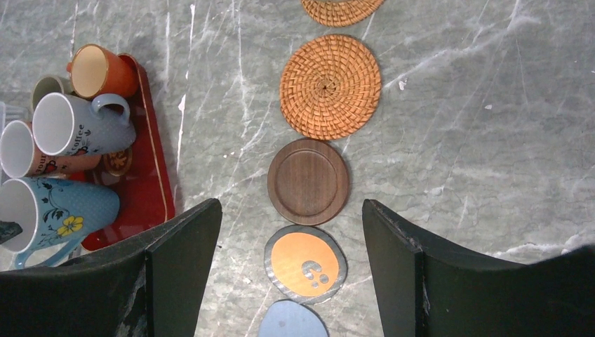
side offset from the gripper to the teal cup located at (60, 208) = 0.265 m left
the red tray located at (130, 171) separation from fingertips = 0.346 m
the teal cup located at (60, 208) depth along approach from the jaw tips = 0.098 m
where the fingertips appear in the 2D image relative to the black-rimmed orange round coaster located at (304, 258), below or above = above
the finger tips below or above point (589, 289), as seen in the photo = above
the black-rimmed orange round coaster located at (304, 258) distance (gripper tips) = 0.187 m
